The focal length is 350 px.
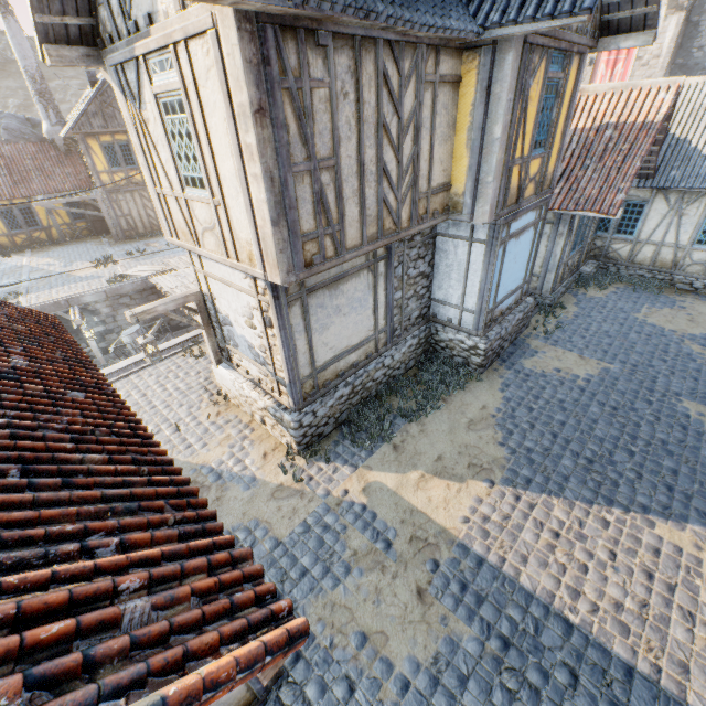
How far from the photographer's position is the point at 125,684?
1687 mm

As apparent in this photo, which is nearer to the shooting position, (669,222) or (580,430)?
(580,430)

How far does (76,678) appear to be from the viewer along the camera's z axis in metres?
1.66

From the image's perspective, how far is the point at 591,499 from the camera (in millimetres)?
6441

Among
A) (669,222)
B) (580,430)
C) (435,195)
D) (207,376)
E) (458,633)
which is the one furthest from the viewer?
(669,222)

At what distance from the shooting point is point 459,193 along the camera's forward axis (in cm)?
741

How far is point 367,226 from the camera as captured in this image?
6047mm

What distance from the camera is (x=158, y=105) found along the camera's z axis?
5.31m

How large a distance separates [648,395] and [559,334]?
9.84 feet

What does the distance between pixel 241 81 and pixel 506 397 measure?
26.8 ft

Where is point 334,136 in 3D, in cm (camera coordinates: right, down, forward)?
(-25, -299, 486)

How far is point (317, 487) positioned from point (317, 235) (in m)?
4.71

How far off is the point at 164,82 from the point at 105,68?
7.99 feet

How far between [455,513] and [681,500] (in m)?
4.06

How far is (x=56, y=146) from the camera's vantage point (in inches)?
885

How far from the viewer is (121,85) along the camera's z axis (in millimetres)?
5809

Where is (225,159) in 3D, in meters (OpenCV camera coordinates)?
(-1.72, -2.61, 4.77)

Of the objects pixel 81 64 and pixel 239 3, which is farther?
pixel 81 64

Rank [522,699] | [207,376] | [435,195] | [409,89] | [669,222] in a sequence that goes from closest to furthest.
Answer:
[522,699]
[409,89]
[435,195]
[207,376]
[669,222]

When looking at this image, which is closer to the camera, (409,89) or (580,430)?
(409,89)

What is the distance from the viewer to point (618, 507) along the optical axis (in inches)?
247

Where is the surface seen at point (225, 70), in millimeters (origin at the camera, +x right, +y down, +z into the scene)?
(-1437, -3192, 3982)

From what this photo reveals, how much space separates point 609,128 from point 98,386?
14.1 meters
